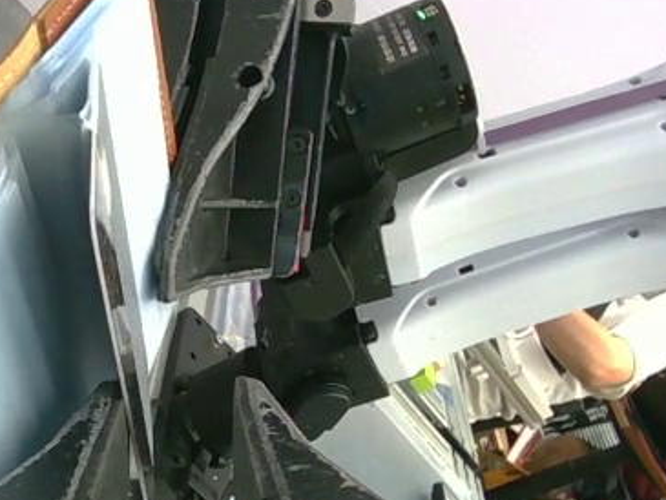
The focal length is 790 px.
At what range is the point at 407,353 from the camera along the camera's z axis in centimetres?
46.0

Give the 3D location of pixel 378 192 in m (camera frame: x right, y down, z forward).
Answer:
(0.019, -0.026, 0.369)

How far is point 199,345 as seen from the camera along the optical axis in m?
0.58

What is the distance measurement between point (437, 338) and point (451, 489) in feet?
1.67

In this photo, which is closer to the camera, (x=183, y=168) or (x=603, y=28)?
(x=183, y=168)

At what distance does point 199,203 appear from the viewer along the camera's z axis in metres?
0.22

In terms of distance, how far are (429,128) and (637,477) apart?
11.255 feet

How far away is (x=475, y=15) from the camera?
70.6 centimetres

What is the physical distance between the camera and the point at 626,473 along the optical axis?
343.4 cm

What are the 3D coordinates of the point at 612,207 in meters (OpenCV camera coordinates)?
(0.132, -0.020, 0.413)

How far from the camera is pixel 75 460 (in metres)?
0.10

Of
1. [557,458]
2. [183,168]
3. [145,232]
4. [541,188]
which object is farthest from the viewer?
[557,458]

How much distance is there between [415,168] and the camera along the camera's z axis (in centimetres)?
37.6

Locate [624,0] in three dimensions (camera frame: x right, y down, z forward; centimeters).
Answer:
(23.2, -20.2, 70.8)

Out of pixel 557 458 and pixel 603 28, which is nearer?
pixel 603 28

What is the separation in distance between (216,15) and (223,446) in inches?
13.13

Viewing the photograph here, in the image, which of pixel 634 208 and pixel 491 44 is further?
pixel 491 44

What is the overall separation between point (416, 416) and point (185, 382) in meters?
0.50

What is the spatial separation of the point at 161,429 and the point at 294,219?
0.27 m

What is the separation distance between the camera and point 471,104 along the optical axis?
0.34 metres

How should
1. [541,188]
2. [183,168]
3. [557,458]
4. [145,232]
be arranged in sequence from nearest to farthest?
[145,232] → [183,168] → [541,188] → [557,458]

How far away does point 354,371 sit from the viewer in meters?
0.46

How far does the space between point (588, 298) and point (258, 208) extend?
252 millimetres
